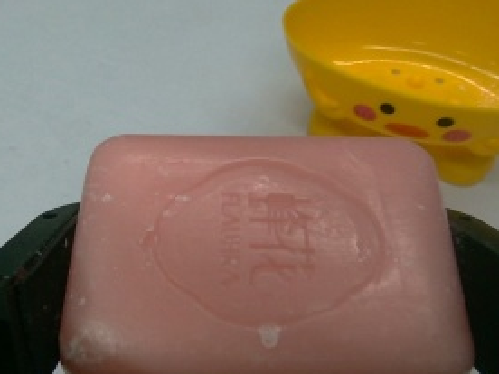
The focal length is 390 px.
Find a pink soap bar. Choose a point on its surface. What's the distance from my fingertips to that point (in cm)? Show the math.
Where the fingertips would meet: pixel (248, 239), depth ~ 11.2 cm
Pink soap bar: pixel (264, 271), depth ~ 7.2 cm
Ahead = object depth - fingertip depth = 7.2 - 11.2 = -4.0 cm
Right of the fingertips ~ 0.0 cm
Down from the fingertips ~ 0.3 cm
Straight-line distance = sqrt(ahead**2 + right**2 + down**2) = sqrt((-4.0)**2 + 0.0**2 + 0.3**2) = 4.0 cm
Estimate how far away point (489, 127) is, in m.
0.142
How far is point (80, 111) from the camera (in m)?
0.235
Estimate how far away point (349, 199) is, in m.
0.077
